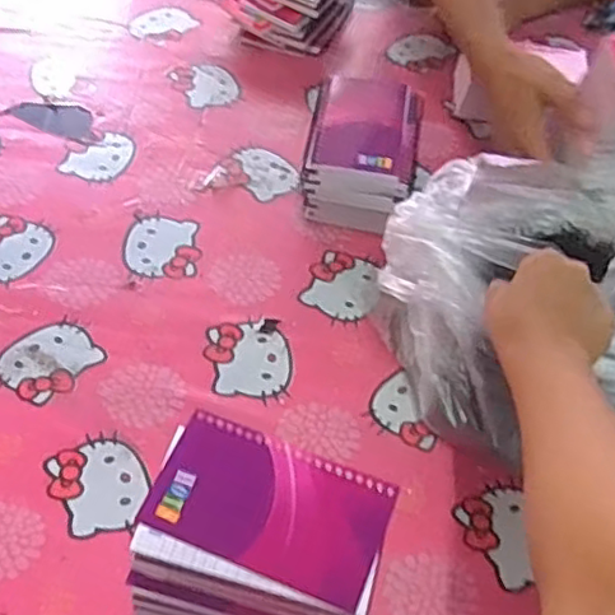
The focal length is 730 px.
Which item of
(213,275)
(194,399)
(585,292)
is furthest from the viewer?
(213,275)

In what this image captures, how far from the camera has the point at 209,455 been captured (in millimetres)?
418

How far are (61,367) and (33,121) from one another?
0.335 meters

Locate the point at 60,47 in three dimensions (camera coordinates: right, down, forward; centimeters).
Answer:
(-29.6, -30.2, 89.9)

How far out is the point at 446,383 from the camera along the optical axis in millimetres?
576

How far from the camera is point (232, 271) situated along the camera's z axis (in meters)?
0.701

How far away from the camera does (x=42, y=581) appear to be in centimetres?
50.0

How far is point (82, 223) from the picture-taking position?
0.723m

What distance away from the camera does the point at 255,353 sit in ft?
2.099

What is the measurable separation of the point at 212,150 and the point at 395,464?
404 millimetres

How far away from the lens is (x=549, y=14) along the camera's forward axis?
103.7 centimetres

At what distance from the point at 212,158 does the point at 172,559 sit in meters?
0.507

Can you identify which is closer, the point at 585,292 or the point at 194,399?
the point at 585,292

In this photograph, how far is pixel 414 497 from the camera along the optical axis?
56.3 cm

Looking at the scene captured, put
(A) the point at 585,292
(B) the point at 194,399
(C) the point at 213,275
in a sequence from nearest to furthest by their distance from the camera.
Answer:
(A) the point at 585,292 → (B) the point at 194,399 → (C) the point at 213,275

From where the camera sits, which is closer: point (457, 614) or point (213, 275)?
point (457, 614)

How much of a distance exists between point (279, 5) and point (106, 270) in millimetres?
408

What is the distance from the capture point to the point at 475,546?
539 millimetres

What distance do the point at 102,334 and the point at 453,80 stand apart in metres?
0.525

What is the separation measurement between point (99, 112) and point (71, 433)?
0.409 meters

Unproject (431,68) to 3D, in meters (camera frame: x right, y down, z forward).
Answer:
(0.147, -0.284, 0.941)

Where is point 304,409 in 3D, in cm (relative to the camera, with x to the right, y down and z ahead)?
(-0.3, 8.7, 60.6)
